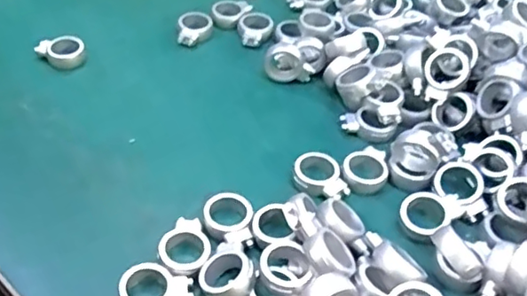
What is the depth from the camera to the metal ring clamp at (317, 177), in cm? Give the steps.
Opposite edges: (293, 182), (346, 182)
True span across the line of sight ~ 2.9 cm
Span in pixels = 346 - 293 = 53 px
Focal length ~ 580 px
Depth = focal length * true span / span in pixels = 580 * 2.9 / 53 = 31.7 cm
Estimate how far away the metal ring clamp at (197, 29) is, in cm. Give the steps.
Opposite edges: (177, 29), (213, 29)
True span across the line of sight ~ 2.7 cm
Span in pixels = 213 - 177 = 36 px
Depth = focal length * true span / span in pixels = 580 * 2.7 / 36 = 43.5 cm
